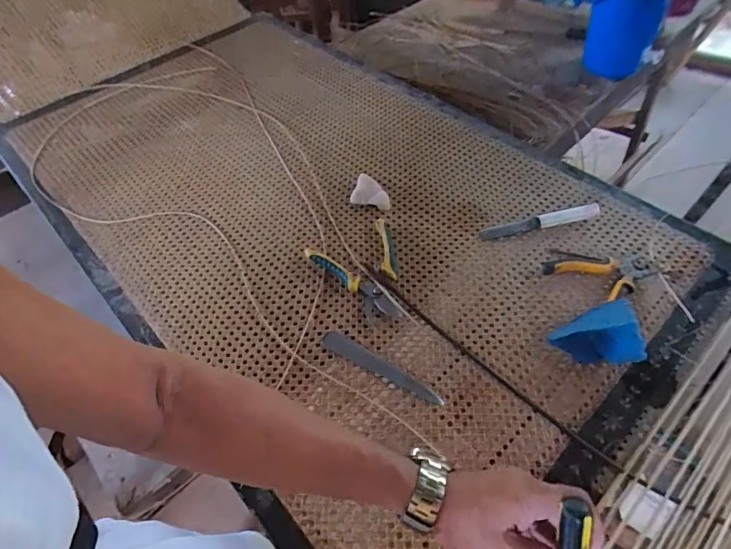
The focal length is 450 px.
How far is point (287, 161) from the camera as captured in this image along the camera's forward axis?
2.852 feet

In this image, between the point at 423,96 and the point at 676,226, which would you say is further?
the point at 423,96

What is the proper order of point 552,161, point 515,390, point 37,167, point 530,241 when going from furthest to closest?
1. point 37,167
2. point 552,161
3. point 530,241
4. point 515,390

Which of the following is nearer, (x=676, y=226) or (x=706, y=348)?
(x=706, y=348)

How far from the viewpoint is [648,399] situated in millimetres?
549

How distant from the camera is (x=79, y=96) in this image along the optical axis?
1.038 meters

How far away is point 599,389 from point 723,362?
0.160 meters

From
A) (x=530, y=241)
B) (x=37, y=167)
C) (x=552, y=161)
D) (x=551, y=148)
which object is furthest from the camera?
(x=551, y=148)

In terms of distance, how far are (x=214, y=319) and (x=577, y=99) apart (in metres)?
0.966

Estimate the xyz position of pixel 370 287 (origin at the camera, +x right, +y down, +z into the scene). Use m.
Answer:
(0.007, 0.019, 0.659)

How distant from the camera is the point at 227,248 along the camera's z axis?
73.5 centimetres

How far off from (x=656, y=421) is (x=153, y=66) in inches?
51.69

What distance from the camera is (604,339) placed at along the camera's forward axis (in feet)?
1.832

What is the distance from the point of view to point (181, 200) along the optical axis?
2.668ft

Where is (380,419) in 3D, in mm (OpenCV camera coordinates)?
(19, 180, 555)

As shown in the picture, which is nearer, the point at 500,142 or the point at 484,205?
the point at 484,205

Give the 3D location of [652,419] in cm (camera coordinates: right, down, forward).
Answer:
(34.1, 17.3, 53.2)

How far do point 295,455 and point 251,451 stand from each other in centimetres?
3.4

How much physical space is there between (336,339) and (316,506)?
0.691ft

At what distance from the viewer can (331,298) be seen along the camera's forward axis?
66.2 centimetres

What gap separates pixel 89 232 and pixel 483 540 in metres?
0.775

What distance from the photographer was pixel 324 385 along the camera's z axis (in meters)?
0.585

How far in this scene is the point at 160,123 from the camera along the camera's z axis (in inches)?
40.39
